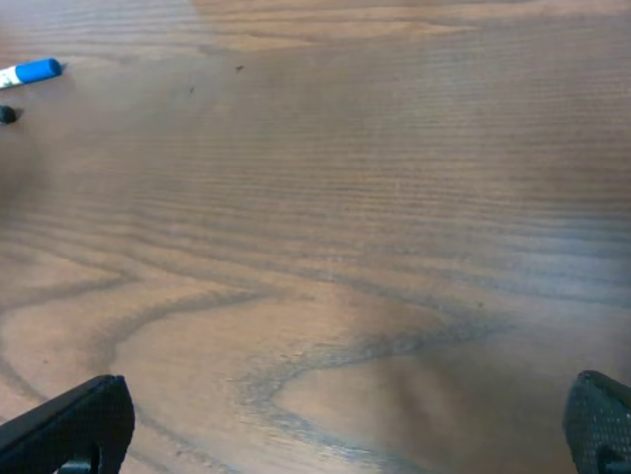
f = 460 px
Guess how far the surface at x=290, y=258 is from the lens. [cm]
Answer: 23.2 centimeters
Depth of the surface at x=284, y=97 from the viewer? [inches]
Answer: 11.6 inches
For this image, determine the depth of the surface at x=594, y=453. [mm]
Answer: 79 millimeters
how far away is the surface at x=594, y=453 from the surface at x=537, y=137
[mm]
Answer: 173 millimeters
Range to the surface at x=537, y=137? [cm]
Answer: 21.7 centimeters
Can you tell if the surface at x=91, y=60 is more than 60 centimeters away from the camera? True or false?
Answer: false
